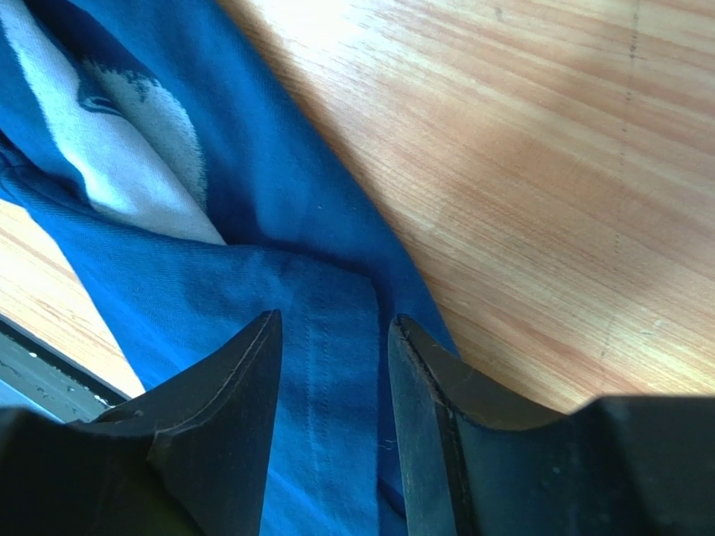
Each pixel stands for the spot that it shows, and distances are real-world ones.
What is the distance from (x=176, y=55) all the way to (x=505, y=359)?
144 millimetres

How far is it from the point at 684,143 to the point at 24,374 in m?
0.53

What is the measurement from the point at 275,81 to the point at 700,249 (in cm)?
11.7

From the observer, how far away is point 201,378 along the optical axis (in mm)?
91

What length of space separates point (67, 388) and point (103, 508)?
45.3 centimetres

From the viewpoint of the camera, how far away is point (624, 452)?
0.03 metres

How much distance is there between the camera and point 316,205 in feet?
0.50

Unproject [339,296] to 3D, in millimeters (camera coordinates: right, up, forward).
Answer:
(-6, -9, 158)

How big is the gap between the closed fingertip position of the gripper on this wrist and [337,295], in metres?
0.01

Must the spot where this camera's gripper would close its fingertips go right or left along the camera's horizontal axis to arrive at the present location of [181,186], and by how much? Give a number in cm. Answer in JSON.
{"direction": "left", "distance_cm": 5.3}

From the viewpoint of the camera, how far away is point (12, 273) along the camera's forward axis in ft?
1.04

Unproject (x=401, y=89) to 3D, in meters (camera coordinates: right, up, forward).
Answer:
(0.011, 0.046, 0.124)

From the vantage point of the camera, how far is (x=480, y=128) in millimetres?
122

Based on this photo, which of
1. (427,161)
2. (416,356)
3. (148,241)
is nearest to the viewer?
(416,356)

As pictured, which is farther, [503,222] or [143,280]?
[143,280]

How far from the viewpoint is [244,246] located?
0.17 m

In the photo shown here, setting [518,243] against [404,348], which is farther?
[518,243]

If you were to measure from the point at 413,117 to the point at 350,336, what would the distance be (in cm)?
7.4

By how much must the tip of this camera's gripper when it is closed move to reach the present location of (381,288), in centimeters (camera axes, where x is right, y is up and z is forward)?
(1.6, 1.0, 1.1)

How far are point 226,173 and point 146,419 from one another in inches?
4.22

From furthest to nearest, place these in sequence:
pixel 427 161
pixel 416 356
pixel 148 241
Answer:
1. pixel 148 241
2. pixel 427 161
3. pixel 416 356

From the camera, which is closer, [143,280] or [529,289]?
[529,289]

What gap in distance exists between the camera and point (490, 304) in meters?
0.16

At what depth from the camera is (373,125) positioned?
0.13 meters

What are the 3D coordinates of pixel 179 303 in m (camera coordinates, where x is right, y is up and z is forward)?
(-0.067, -0.013, 0.177)

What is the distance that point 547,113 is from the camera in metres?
0.11

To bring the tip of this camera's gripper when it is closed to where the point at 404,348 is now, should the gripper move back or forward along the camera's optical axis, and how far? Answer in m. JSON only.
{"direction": "back", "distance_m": 0.038}
